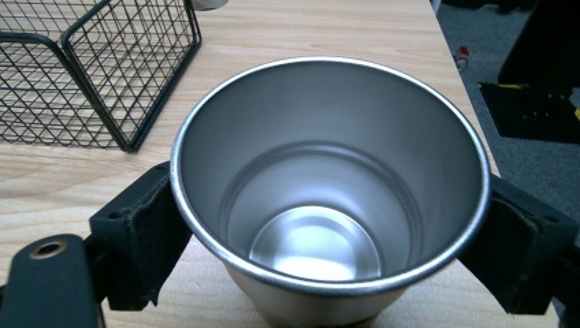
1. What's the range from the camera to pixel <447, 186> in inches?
3.1
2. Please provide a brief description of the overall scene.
An empty, silver-coloured metal cup is positioned between the two black fingers of a gripper, above a table with a wood-grain finish. A black wire mesh basket rests on the table at the upper left. To the right, beyond the edge of the table, a dark floor is visible with some black items on it.
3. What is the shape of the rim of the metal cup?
Round.
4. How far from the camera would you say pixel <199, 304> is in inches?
5.2
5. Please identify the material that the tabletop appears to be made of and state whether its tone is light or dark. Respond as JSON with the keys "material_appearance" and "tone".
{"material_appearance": "wood", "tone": "light"}
